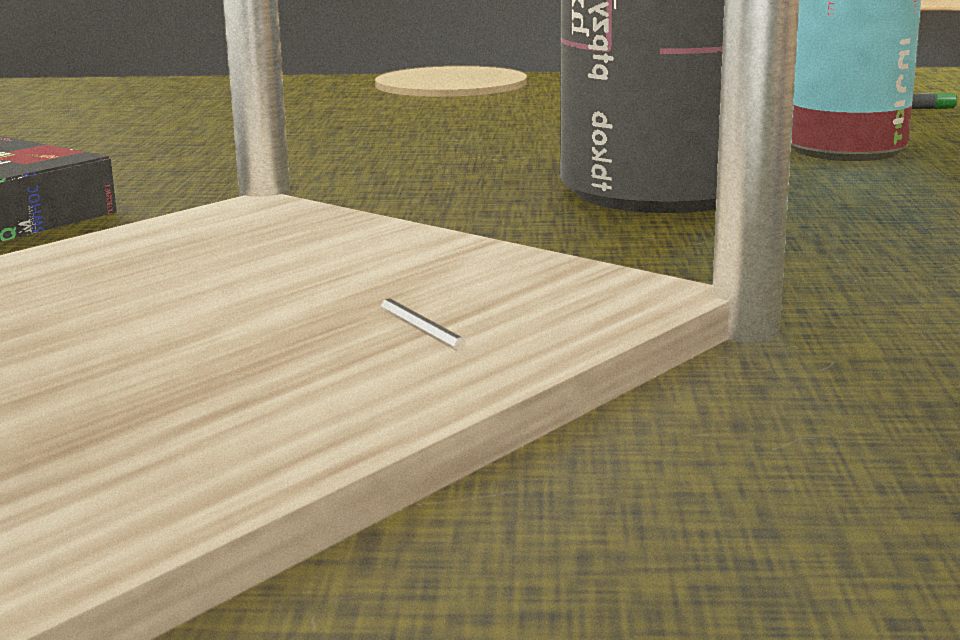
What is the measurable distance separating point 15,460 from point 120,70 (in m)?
3.398

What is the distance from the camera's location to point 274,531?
0.245 m

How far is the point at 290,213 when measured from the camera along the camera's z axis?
46.2cm

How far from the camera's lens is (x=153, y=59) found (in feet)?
11.286

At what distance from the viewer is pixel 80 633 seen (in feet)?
0.707

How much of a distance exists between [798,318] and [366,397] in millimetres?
144

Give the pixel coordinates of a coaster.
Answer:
[451, 81]

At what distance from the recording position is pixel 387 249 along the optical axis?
0.416 metres

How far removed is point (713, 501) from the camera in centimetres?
27.2

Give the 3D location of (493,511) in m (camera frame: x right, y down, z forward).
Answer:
(0.003, 0.039, 0.270)

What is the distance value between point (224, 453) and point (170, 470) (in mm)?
12

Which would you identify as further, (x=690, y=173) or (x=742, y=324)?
(x=690, y=173)

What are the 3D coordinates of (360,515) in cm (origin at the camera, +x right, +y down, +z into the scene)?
(-2.4, 3.9, 26.2)

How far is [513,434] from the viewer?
29.7 cm

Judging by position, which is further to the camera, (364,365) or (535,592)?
(364,365)

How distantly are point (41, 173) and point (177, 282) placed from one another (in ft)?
0.424

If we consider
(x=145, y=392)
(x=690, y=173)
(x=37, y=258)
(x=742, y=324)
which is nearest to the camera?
(x=145, y=392)

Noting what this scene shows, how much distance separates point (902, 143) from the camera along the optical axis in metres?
0.578
